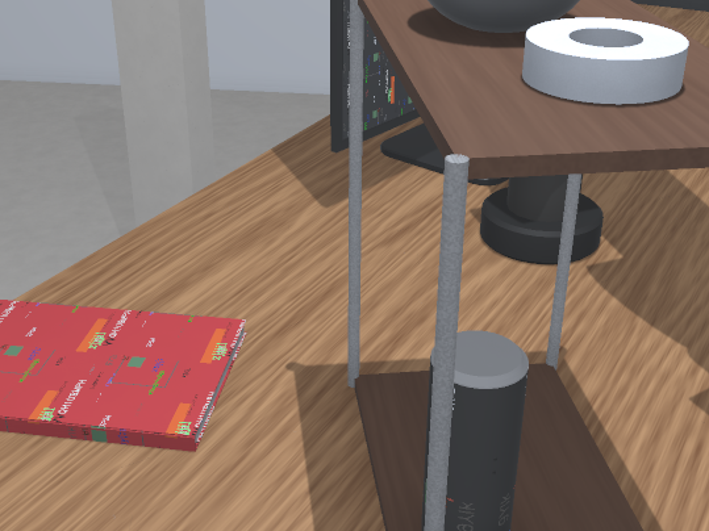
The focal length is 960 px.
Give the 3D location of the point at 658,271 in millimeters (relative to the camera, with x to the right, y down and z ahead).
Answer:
(282, 5, 904)

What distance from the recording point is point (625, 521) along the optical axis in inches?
23.81

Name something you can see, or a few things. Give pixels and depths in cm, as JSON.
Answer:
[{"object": "bowl", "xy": [500, 3], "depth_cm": 47.5}, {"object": "book", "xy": [80, 375], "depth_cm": 72.5}]

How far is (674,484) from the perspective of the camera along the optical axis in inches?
25.50

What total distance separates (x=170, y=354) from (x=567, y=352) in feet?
1.044

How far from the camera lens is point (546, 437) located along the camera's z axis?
2.216 ft

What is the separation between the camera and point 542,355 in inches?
30.68

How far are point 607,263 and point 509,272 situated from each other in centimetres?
9.6

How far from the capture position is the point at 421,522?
589 mm

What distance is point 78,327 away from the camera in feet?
2.569

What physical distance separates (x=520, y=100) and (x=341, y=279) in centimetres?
48.9

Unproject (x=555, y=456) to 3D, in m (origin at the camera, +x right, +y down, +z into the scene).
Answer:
(0.136, 0.129, 0.657)

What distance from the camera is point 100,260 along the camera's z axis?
912mm

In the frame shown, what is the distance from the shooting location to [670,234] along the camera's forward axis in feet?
3.185
